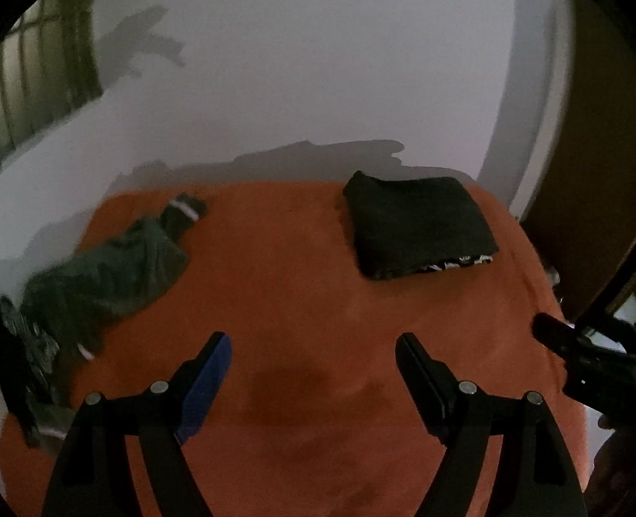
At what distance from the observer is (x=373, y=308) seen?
0.482 metres

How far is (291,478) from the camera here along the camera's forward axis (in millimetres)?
277

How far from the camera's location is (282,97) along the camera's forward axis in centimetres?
74.9

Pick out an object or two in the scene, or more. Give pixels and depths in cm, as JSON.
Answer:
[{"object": "orange blanket", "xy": [299, 283], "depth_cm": 52.1}, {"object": "folded black garment", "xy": [416, 224], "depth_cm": 57.5}, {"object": "crumpled dark green garment", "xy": [107, 274], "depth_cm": 47.1}]

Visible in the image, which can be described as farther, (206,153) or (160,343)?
(206,153)

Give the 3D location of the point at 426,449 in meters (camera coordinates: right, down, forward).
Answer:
(0.174, 0.300, 0.297)

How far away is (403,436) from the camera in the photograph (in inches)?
12.50

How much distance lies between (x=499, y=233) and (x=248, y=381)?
75.3 cm

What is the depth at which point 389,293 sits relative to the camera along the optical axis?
19.90 inches

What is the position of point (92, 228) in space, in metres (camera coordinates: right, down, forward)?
(-0.808, -0.112, 0.656)

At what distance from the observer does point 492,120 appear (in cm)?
72.0

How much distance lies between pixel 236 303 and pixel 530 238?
4.304ft

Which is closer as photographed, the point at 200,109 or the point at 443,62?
the point at 443,62

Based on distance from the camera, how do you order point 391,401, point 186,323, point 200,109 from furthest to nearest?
point 200,109, point 186,323, point 391,401

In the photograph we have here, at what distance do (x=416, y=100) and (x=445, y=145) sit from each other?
8.58 inches

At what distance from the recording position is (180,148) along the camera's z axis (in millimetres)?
862

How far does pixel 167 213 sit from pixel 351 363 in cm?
64.2

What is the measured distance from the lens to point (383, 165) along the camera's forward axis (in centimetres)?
93.1
